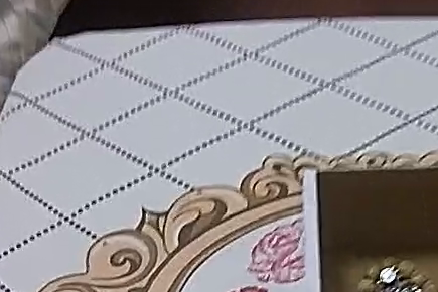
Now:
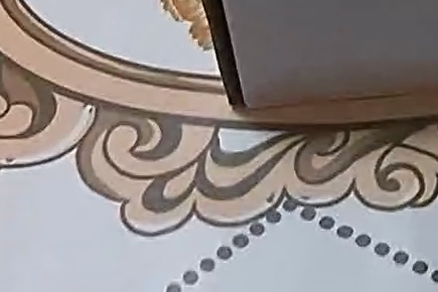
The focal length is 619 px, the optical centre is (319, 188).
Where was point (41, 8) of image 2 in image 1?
out of view
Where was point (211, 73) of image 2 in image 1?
out of view
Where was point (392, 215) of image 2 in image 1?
out of view
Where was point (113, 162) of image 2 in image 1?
out of view
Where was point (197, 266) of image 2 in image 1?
out of view
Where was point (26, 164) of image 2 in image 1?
out of view
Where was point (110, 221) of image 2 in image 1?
out of view
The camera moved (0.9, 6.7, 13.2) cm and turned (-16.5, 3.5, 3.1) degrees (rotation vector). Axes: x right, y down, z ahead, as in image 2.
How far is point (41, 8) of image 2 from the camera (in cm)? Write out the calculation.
Same point in image 1: out of view, so can't triangulate
Estimated depth ~ 16.4 cm
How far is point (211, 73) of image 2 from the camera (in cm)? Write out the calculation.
Same point in image 1: out of view, so can't triangulate
Estimated depth ~ 15.6 cm
